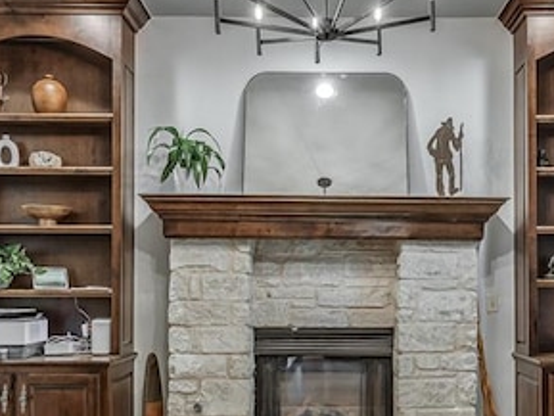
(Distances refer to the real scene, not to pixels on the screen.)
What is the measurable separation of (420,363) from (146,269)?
1.75m

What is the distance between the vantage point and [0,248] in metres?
4.58

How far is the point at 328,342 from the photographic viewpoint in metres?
4.51

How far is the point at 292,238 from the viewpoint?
14.3 ft

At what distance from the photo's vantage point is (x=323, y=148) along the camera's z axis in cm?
469

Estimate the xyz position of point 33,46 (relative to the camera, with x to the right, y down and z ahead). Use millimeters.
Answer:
(-1458, -956, 4838)

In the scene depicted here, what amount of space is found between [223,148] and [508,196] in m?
1.77

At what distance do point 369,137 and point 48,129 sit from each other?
6.31ft

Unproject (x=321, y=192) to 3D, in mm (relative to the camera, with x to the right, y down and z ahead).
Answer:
(265, -85, 4595)

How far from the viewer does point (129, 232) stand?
465 cm

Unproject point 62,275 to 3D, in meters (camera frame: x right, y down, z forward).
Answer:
(-1.24, 0.40, 4.52)

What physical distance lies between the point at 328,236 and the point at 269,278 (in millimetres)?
478

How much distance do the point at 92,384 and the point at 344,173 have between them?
1881mm

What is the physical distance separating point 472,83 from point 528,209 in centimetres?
91

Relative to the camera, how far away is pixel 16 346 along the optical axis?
13.9 feet

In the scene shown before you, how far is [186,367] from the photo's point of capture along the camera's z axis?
4370mm

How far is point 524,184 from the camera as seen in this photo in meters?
4.46

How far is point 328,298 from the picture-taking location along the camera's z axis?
14.8 feet
